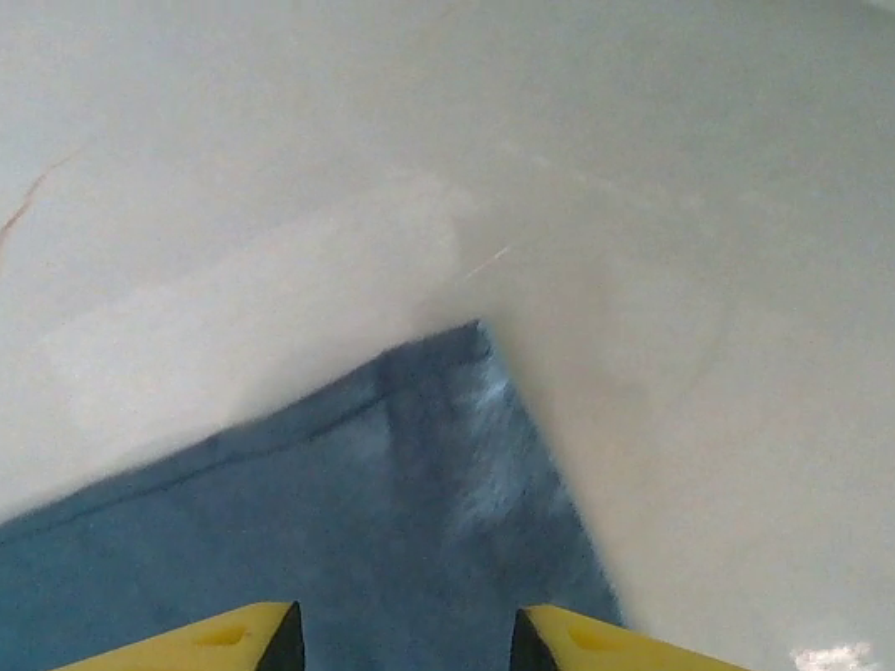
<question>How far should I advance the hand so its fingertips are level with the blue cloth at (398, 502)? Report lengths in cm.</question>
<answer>Depth-wise, along the approach, the blue cloth at (398, 502) lies in front of the fingers by 3.9 cm.</answer>
